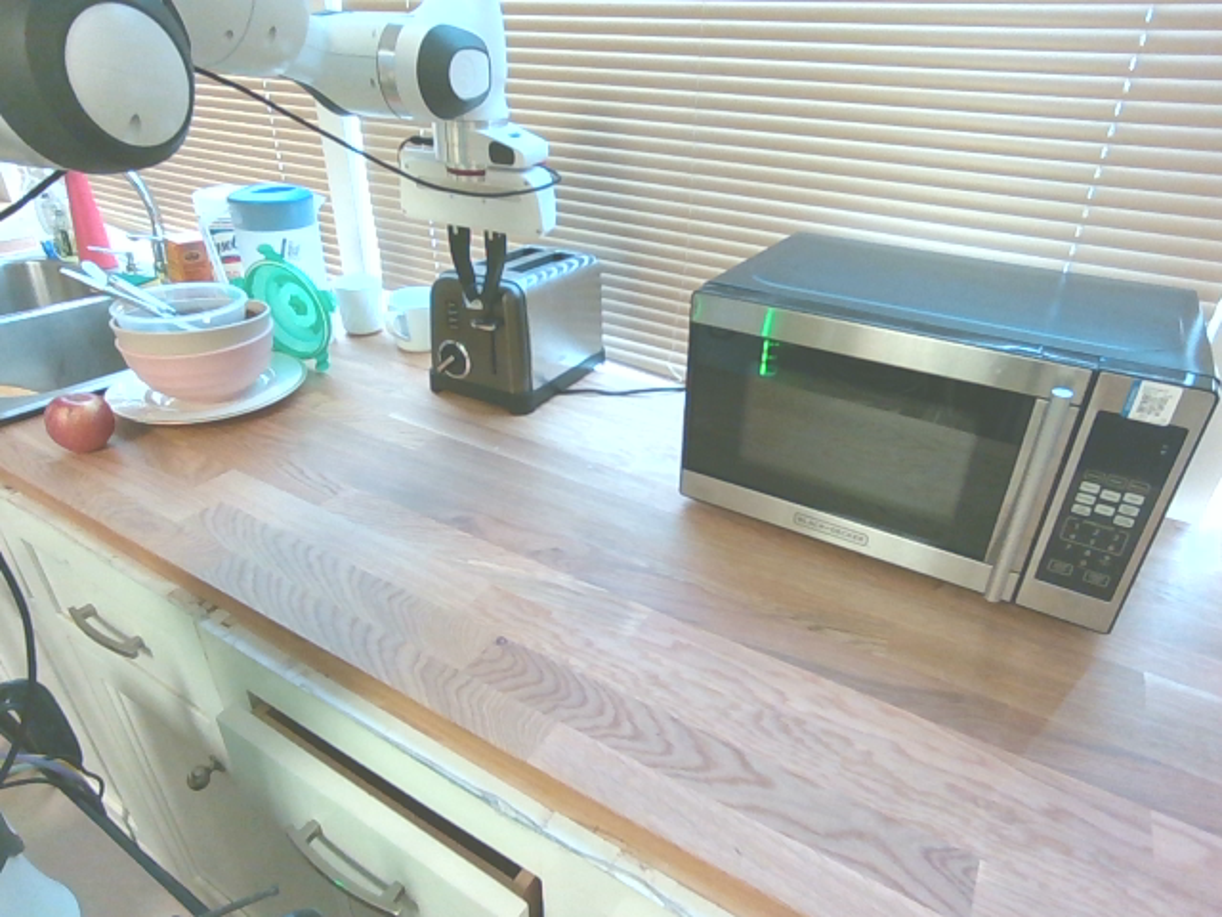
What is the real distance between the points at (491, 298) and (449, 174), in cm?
15.2
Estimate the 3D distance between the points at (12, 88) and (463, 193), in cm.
54.2
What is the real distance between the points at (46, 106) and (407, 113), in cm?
42.2
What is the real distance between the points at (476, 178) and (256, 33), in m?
0.36
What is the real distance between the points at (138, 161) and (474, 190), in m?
0.49
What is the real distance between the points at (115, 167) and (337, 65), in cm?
38.8
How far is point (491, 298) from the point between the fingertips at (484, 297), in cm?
2.2
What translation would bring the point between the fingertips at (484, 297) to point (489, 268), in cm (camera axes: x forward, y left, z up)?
-3.8, -1.3, 2.7
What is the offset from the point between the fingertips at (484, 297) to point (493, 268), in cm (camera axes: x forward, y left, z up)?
-4.0, -1.8, 2.6
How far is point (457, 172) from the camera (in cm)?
85.8
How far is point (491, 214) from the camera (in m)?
0.88
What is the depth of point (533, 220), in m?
0.86
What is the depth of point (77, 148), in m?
0.39
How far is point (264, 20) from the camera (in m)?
0.52
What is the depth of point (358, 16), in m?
0.73
